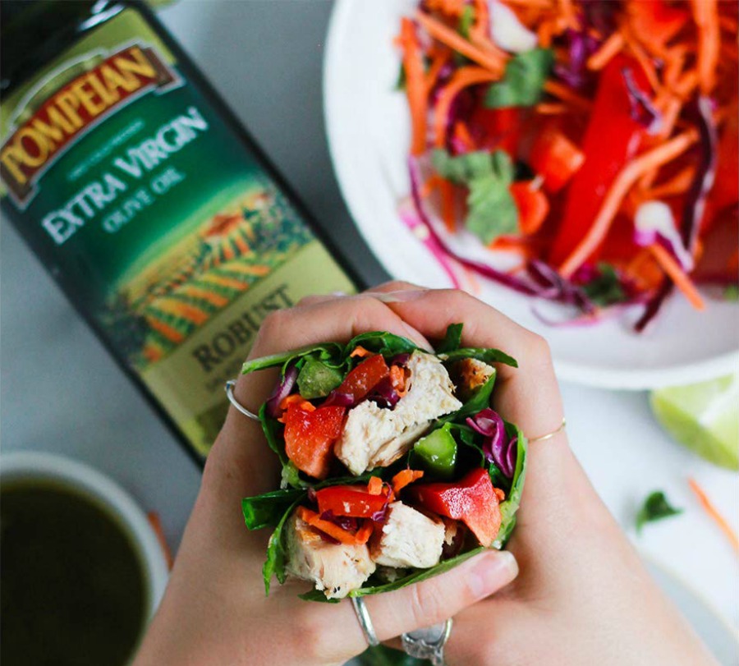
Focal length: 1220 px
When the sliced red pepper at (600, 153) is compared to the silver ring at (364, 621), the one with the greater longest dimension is the sliced red pepper.
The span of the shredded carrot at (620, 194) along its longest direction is 87 mm.
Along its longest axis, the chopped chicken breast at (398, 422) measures 43 mm.
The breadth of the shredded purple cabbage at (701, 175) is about 8 mm.
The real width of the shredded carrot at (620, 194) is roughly 7 mm.
